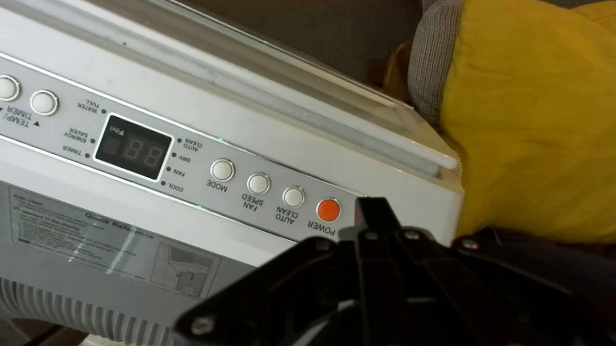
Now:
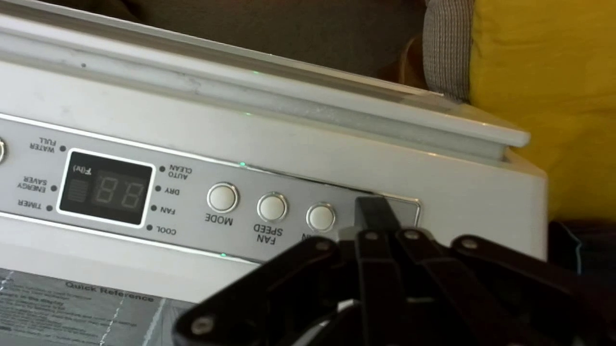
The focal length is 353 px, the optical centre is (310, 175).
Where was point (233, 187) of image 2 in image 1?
[231, 163]
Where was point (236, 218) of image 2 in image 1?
[230, 187]
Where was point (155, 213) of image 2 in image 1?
[169, 173]
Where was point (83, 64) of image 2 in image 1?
[124, 43]
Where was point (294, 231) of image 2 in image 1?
[272, 203]
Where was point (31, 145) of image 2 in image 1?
[78, 104]
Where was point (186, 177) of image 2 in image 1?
[196, 149]
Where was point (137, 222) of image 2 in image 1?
[154, 177]
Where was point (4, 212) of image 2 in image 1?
[50, 153]
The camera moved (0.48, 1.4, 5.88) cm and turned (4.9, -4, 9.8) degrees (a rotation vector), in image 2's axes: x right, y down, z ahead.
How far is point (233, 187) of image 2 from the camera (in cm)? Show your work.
In image 1: (231, 163)
Lens distortion: small
With the camera's turn undone = (231, 163) rotated by (-4.9, 4, -9.8) degrees = (258, 204)
Parallax in x = 258 - 233 = 25 px
Pixels from centre = 258 - 310 = -52 px
Depth = (focal length · move right - pixels from centre · move ahead) / parallax = (353 · 0.48 - (-52) · 5.88) / 25 = (169.44 - (-305.76)) / 25 = 475.2 / 25 = 19.0 cm
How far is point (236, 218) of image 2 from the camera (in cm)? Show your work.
In image 1: (230, 187)
Lens distortion: small
With the camera's turn undone = (230, 187) rotated by (-4.9, 4, -9.8) degrees = (261, 228)
Parallax in x = 261 - 236 = 25 px
Pixels from centre = 261 - 310 = -49 px
Depth = (focal length · move right - pixels from centre · move ahead) / parallax = (353 · 0.48 - (-49) · 5.88) / 25 = (169.44 - (-288.12)) / 25 = 457.56 / 25 = 18.3 cm
